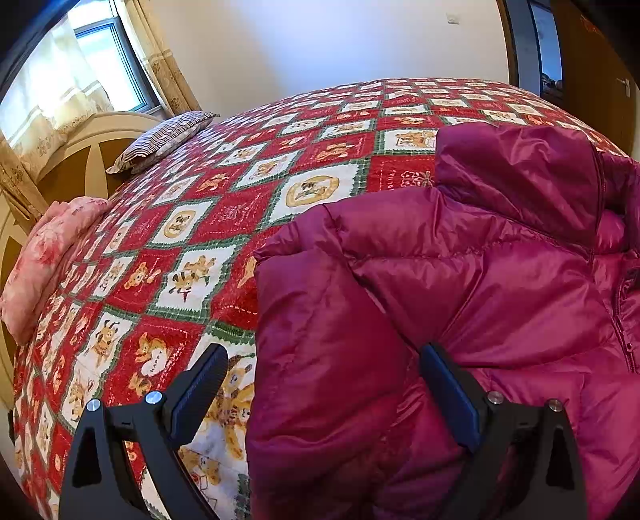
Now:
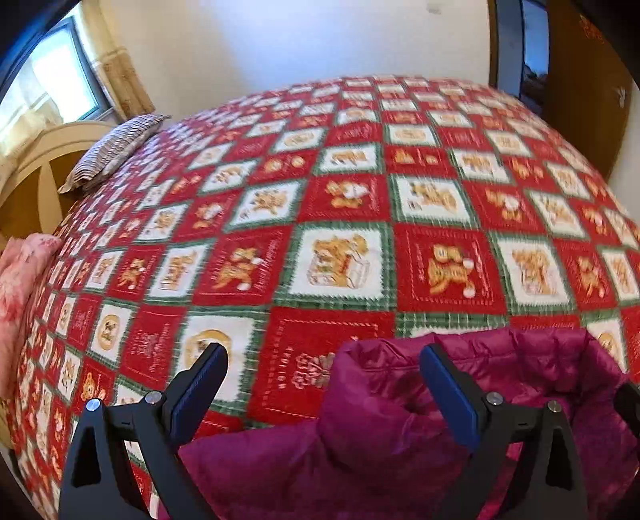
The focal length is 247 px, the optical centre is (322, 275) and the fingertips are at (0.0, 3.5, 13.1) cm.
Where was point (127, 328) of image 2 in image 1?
[205, 213]
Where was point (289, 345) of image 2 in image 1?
[391, 170]
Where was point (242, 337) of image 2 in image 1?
[348, 173]
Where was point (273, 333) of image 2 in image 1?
[376, 167]
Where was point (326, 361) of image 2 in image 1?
[424, 174]
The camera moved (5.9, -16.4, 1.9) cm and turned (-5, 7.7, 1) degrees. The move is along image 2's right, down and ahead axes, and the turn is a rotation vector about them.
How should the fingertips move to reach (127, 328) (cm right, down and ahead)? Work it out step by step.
In image 1: (205, 213)
Lens distortion: too large to triangulate
Depth ≈ 22.7 cm
Right of the camera ≈ -24.1 cm
Down from the camera ≈ 6.6 cm
Offset = (right, down, depth) − fingertips = (-24.1, 6.6, 22.7) − (0.0, 3.5, 13.1) = (-24.1, 3.1, 9.6) cm
Between the fingers? no
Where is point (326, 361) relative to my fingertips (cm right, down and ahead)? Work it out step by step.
In image 1: (424, 174)
Lens distortion: too large to triangulate
Depth ≈ 16.7 cm
Right of the camera ≈ 0.3 cm
Down from the camera ≈ 6.1 cm
Offset = (right, down, depth) − fingertips = (0.3, 6.1, 16.7) − (0.0, 3.5, 13.1) = (0.3, 2.6, 3.6) cm
Between the fingers? no
